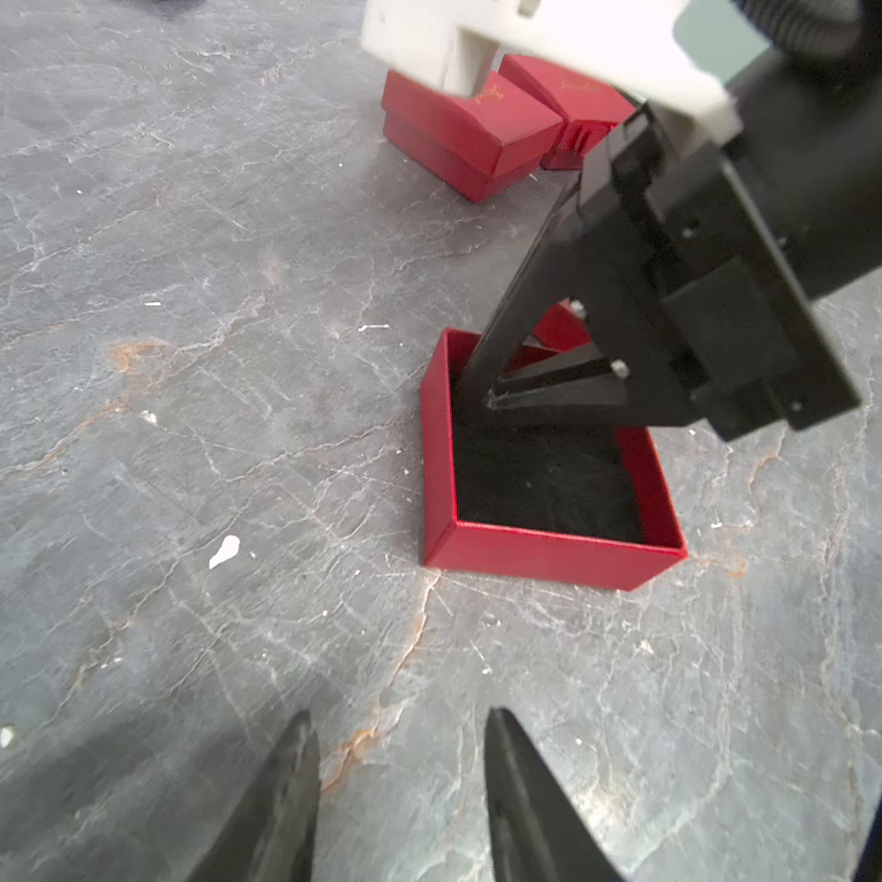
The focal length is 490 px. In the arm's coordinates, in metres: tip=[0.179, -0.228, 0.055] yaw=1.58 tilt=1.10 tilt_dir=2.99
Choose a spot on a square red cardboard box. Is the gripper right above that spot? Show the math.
Square red cardboard box: pixel (592, 108)
Spot straight below the gripper: (344, 751)
Error right in the image ≈ 0.145 m
Error up in the image ≈ 0.366 m
Image right, in the arm's axes = (cos(yaw), sin(yaw)) = (cos(1.58), sin(1.58)) = (-0.009, 1.000)
Image up, in the arm's axes = (-sin(yaw), cos(yaw)) = (-1.000, -0.009)
Move = error right * image right + error up * image up = 0.145 * (-0.009, 1.000) + 0.366 * (-1.000, -0.009) = (-0.367, 0.142) m
Goal = tip + move = (0.179, -0.228) + (-0.367, 0.142) = (-0.188, -0.086) m
Length of the move = sqrt((-0.367)^2 + 0.142^2) = 0.394 m
Lined up (within 0.02 m)? 0.394 >= 0.02, so no
